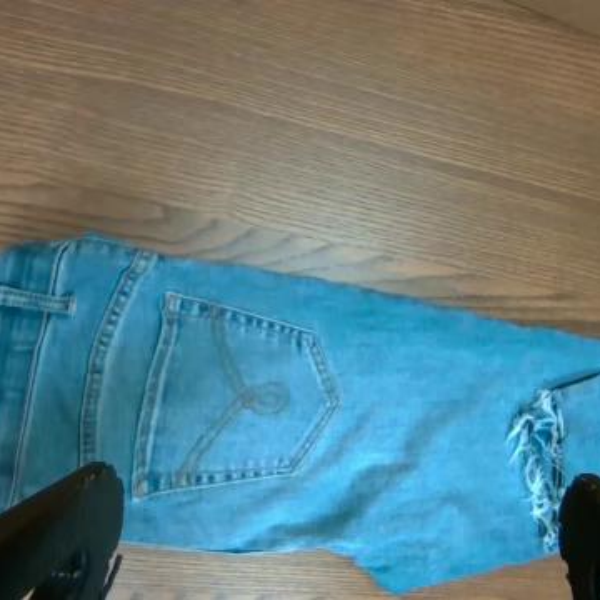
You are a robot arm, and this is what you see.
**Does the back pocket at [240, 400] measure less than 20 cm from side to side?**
yes

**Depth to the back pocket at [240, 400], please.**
Its depth is about 42.1 cm.

